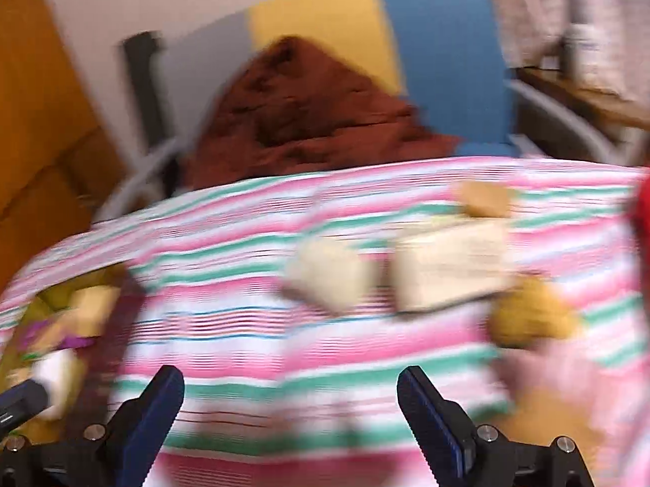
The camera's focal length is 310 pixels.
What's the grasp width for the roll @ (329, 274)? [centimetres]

6.9 centimetres

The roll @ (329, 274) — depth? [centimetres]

23.5 centimetres

